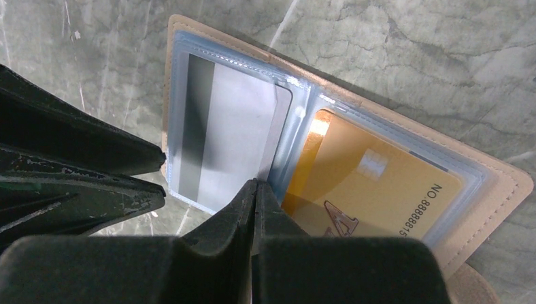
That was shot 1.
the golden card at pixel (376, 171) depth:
106 mm.
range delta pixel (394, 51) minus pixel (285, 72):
-22 mm.
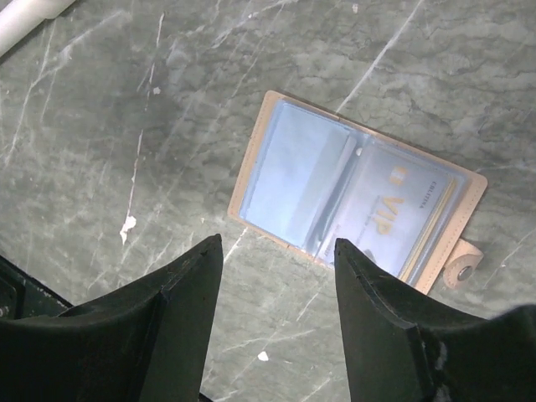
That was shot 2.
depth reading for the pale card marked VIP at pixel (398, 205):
229 mm.
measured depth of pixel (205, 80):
295 mm.
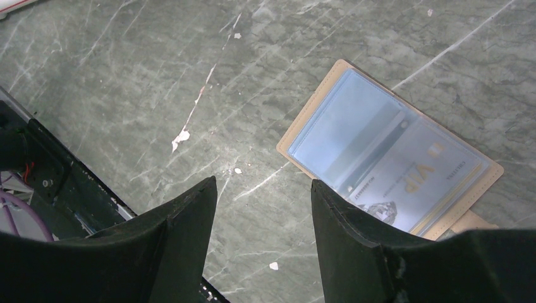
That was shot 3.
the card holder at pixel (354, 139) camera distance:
242 mm.
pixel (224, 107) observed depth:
297 mm.
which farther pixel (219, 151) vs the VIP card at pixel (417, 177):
Pixel (219, 151).
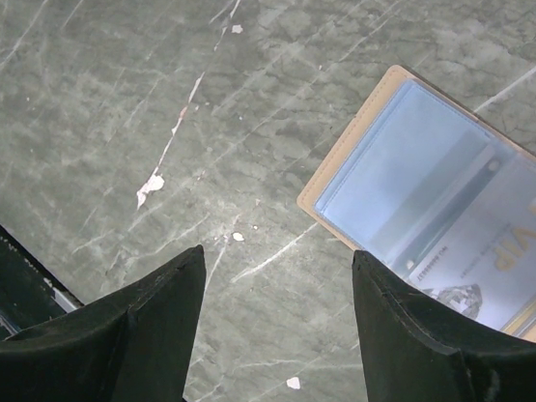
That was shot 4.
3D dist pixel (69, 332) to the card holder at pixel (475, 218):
209 mm.
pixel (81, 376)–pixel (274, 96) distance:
237 mm.
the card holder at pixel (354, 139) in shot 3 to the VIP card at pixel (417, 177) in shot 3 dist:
60 mm.
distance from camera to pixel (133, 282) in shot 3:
62 mm.
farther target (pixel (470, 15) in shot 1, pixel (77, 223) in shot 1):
Pixel (77, 223) in shot 1.
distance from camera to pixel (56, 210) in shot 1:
121 mm.
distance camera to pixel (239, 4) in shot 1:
127 mm.
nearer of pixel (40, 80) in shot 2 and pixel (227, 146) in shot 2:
Pixel (227, 146) in shot 2.
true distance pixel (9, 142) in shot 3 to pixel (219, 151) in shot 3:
329 mm.
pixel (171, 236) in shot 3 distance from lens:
84 mm.
